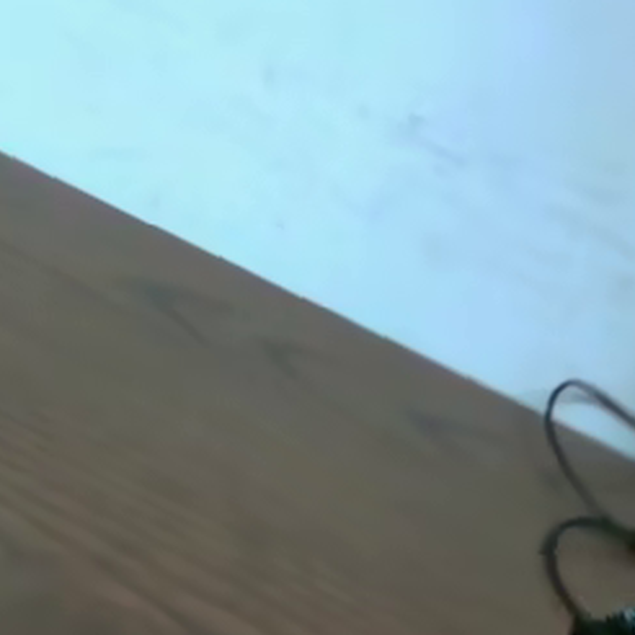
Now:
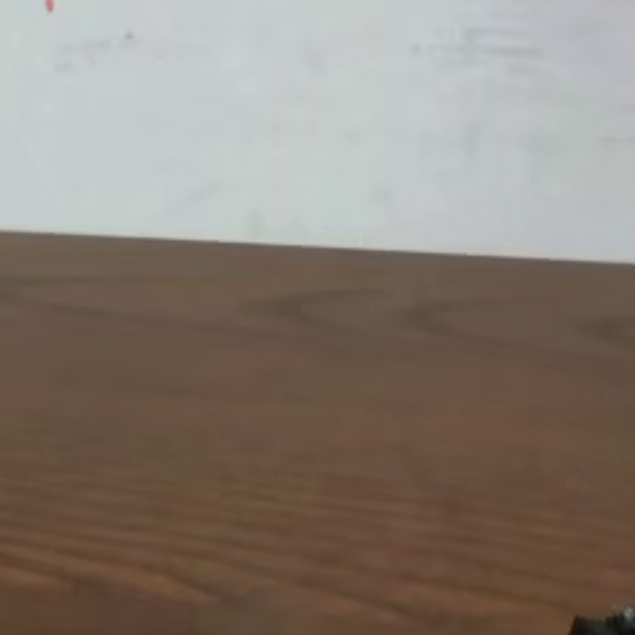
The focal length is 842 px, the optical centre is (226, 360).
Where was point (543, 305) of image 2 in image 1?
[382, 385]
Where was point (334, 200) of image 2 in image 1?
[235, 213]
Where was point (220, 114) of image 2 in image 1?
[163, 88]
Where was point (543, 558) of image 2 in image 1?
[316, 611]
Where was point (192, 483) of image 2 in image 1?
[15, 429]
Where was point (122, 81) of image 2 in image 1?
[83, 13]
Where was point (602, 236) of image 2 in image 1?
[451, 343]
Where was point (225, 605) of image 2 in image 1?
[12, 559]
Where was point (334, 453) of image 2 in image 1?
[160, 449]
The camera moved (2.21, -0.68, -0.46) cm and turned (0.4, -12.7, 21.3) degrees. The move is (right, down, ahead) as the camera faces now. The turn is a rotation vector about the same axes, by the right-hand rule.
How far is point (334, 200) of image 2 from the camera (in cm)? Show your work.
Same point in image 1: (235, 213)
Lens distortion: small
Without the rotation = (235, 213) rotated by (-0.4, 12.7, -21.3) degrees = (366, 188)
Disparity in x = 366 - 334 = 32 px
Pixels from centre = 366 - 226 = 140 px
Depth = (focal length * move right - pixels from centre * move ahead) / disparity = (842 * 2.21 - 140 * (-0.46)) / 32 = (1860.82 - (-64.4)) / 32 = 1925.22 / 32 = 60.2 cm
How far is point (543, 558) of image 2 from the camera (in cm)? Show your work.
Same point in image 1: (316, 611)
Lens distortion: small
Without the rotation = (316, 611) rotated by (-0.4, 12.7, -21.3) degrees = (603, 544)
Disparity in x = 603 - 543 = 60 px
Pixels from centre = 603 - 226 = 377 px
Depth = (focal length * move right - pixels from centre * move ahead) / disparity = (842 * 2.21 - 377 * (-0.46)) / 60 = (1860.82 - (-173.42)) / 60 = 2034.24 / 60 = 33.9 cm
